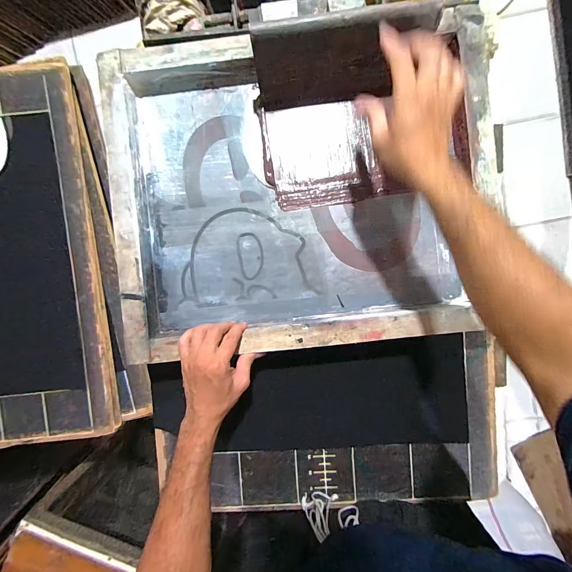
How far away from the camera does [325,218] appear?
49.2 cm

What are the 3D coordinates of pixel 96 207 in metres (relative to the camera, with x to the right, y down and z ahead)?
(-0.417, -0.172, 0.672)

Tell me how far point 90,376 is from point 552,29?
193.4cm

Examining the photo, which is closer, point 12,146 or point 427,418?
point 427,418

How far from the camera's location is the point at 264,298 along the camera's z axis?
1.636ft

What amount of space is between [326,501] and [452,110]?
0.59 metres

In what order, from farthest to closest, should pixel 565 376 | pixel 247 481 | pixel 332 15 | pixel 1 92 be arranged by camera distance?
pixel 1 92, pixel 247 481, pixel 332 15, pixel 565 376

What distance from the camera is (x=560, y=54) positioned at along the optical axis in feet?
3.83

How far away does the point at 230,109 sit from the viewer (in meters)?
0.49

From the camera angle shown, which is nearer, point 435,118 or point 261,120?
point 435,118

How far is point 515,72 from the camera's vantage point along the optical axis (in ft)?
4.22

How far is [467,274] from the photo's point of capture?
0.33 m

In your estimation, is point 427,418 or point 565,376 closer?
point 565,376

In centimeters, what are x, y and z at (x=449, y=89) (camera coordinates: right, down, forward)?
(18.0, -21.7, 33.7)

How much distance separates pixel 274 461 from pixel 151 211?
0.48 meters

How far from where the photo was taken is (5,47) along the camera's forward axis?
1212mm

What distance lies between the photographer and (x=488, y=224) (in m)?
0.31

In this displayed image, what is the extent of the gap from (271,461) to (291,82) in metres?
0.62

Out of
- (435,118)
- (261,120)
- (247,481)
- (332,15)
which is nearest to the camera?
(435,118)

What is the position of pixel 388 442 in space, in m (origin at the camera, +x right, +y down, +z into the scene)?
(0.180, 0.275, 0.539)

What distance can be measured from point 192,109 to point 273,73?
148mm

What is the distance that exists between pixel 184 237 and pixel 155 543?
0.40 metres

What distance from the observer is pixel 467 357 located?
0.53 meters
